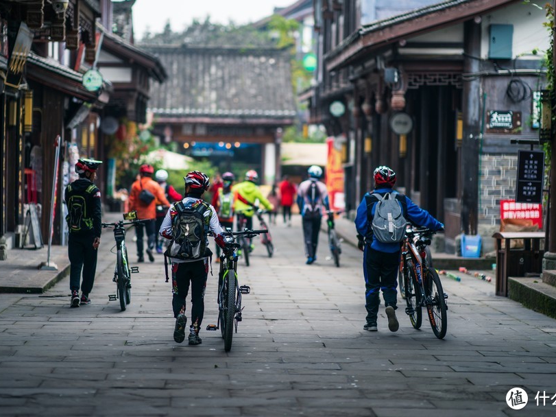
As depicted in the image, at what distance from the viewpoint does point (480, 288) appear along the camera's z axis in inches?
645

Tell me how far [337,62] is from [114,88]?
866 centimetres

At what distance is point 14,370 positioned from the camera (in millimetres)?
8189

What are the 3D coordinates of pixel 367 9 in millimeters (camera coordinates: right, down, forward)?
(2455, -5427, 29583)

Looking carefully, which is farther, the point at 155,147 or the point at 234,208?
the point at 155,147

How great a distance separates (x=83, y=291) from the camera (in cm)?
1284

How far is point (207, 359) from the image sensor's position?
9.06 m

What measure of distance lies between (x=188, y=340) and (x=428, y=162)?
1546 centimetres

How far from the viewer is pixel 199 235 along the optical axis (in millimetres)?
9767

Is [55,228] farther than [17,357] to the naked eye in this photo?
Yes

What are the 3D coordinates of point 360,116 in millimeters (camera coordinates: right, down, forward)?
(2452, -2707, 31989)

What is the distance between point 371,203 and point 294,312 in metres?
2.02

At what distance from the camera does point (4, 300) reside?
12.9m

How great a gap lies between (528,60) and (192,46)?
1263 inches

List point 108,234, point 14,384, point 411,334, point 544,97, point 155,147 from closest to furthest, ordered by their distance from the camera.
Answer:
point 14,384, point 411,334, point 544,97, point 108,234, point 155,147

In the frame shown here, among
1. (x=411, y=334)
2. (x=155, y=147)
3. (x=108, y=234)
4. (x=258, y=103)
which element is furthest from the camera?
(x=258, y=103)

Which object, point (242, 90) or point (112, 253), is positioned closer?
point (112, 253)

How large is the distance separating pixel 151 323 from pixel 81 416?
461 cm

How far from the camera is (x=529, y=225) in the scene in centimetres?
1789

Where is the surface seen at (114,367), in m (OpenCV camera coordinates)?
(-1.29, 1.25, 8.48)

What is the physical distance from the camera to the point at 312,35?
60219 millimetres

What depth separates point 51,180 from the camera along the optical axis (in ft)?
68.7

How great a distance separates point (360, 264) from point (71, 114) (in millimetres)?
7122
